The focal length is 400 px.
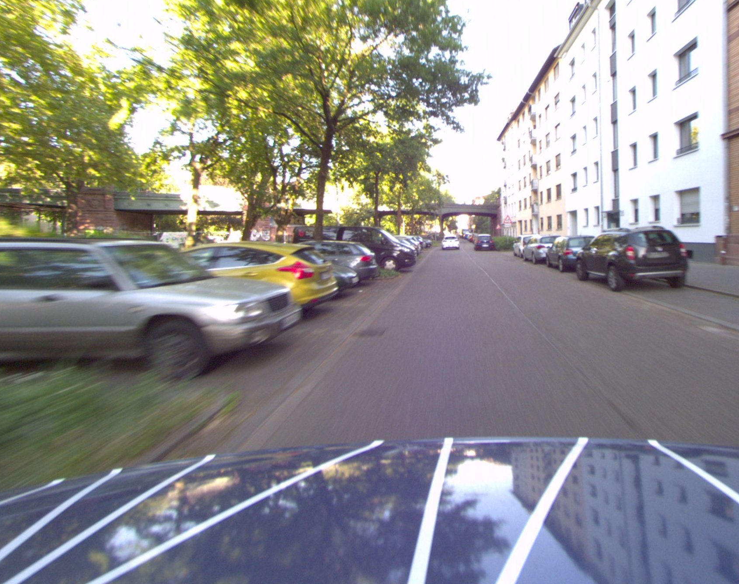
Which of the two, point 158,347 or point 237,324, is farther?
point 237,324

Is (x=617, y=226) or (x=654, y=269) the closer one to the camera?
(x=654, y=269)

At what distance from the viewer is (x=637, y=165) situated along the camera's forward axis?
1815 cm

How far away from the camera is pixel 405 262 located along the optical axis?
16419 mm

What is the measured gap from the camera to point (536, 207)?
3940 centimetres

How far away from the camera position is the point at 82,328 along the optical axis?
4.87 meters

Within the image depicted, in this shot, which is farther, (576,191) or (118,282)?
(576,191)

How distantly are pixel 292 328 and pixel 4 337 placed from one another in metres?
2.75

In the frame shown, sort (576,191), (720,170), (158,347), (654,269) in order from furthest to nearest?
(576,191) > (720,170) > (654,269) > (158,347)

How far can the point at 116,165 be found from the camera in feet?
95.9

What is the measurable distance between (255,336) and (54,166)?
34111 millimetres

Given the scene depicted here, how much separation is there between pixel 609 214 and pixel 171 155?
24493 millimetres

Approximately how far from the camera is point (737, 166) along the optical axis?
10.9 metres

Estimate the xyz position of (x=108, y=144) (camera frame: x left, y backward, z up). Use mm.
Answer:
(14505, -25559, 8722)

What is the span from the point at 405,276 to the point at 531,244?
8466 millimetres

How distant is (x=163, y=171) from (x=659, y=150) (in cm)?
2558

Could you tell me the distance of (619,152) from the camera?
1945 centimetres

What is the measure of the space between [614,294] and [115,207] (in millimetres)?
50684

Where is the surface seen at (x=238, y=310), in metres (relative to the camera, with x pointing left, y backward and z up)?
(1.38, -4.94, -0.17)

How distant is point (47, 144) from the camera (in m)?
27.7

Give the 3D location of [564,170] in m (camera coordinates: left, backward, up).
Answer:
(-16.69, -30.15, 10.25)

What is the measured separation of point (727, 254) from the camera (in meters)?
11.7

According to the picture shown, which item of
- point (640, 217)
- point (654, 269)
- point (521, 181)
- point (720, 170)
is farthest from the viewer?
point (521, 181)
